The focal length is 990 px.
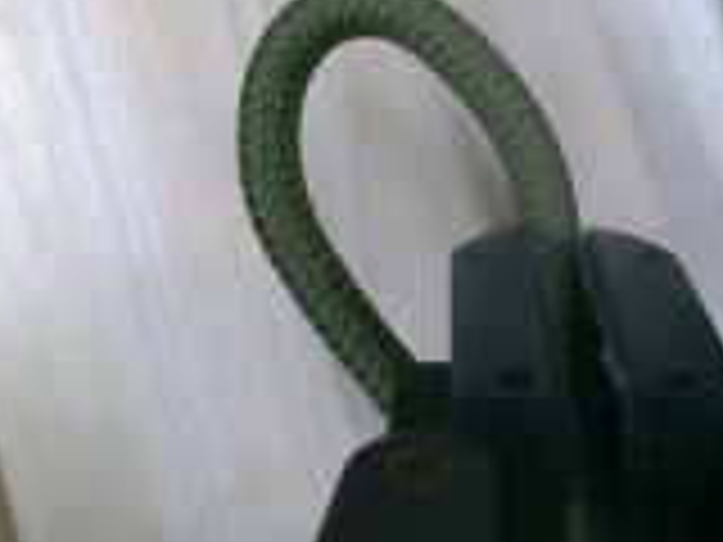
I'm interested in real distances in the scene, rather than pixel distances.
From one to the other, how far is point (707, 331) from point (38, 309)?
10.9cm

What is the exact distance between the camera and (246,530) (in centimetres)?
14.8

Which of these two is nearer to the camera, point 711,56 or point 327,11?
point 327,11

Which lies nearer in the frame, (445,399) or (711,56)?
(445,399)

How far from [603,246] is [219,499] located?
0.08 m

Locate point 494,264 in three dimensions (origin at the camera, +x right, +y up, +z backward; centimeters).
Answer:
(1.3, 0.1, -9.5)

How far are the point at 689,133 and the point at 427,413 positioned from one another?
68 millimetres

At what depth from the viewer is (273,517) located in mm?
146

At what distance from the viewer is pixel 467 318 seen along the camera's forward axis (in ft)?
0.28

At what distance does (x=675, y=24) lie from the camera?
0.13m

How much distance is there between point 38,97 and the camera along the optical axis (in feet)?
0.51

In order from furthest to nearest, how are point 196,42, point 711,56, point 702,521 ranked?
point 196,42 → point 711,56 → point 702,521

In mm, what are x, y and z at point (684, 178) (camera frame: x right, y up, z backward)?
(44, 13, -130)

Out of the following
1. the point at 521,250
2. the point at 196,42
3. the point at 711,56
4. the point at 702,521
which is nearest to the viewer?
the point at 702,521

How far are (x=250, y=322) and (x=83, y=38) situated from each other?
2.00 inches

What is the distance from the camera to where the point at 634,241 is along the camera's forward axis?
0.316 feet

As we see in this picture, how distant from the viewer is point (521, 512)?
0.246 feet

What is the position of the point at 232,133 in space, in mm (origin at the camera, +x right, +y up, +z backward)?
(-18, 20, -147)

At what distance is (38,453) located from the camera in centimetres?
15.6

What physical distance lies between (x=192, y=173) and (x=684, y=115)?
2.83 inches

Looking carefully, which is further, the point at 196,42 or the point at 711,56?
the point at 196,42

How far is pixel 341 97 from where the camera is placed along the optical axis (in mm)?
143
